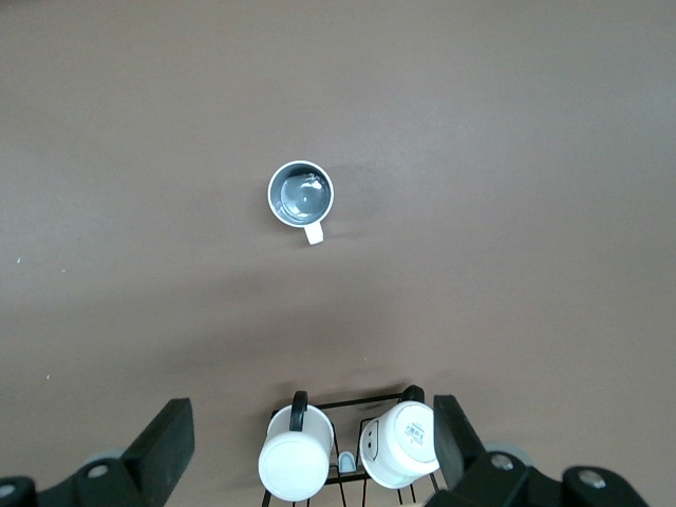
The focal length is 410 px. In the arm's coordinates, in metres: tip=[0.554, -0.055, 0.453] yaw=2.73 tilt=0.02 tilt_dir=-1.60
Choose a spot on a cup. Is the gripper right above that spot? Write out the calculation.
Cup: pixel (299, 443)
Spot straight below the gripper: (333, 265)
Gap right in the image ≈ -0.041 m
Gap up in the image ≈ -0.201 m
Image right, in the arm's axes = (cos(yaw), sin(yaw)) = (cos(2.73), sin(2.73)) = (-0.916, 0.400)
Image up, in the arm's axes = (-sin(yaw), cos(yaw)) = (-0.400, -0.916)
Move = gap right × image right + gap up × image up = -0.041 × (-0.916, 0.400) + (-0.201) × (-0.400, -0.916) = (0.118, 0.168) m
New position = tip + move = (0.554, -0.055) + (0.118, 0.168) = (0.672, 0.113) m
Length of the move = √(0.118² + 0.168²) = 0.205 m
Lined up (within 0.02 m)? 0.205 ≥ 0.02, so no
